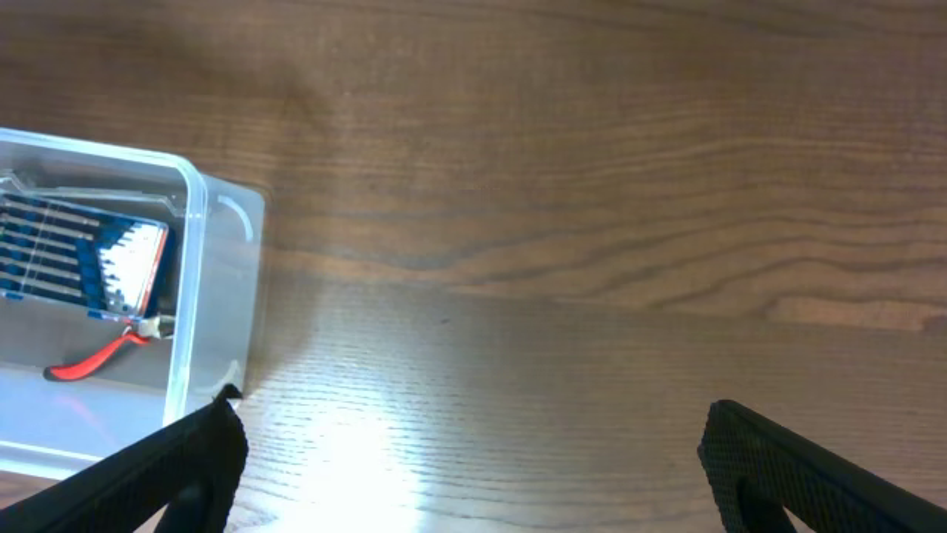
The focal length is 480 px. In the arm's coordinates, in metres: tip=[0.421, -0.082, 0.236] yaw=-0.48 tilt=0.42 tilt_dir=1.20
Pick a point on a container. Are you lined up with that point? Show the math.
Container: pixel (70, 422)
Going straight down, the gripper lands at: (488, 309)
Gap right in the picture ≈ -0.321 m
Gap up in the picture ≈ -0.092 m
Picture right, in the arm's axes = (cos(yaw), sin(yaw)) = (cos(-0.48), sin(-0.48)) = (0.887, -0.462)
Picture up, in the arm's axes = (-sin(yaw), cos(yaw)) = (0.462, 0.887)
Move = gap right * picture right + gap up * picture up = -0.321 * (0.887, -0.462) + (-0.092) * (0.462, 0.887) = (-0.327, 0.067) m
New position = tip + move = (0.421, -0.082) + (-0.327, 0.067) = (0.094, -0.015) m
Distance to move = sqrt((-0.327)^2 + 0.067^2) = 0.334 m
Lined up (within 0.02 m)? 0.334 >= 0.02, so no
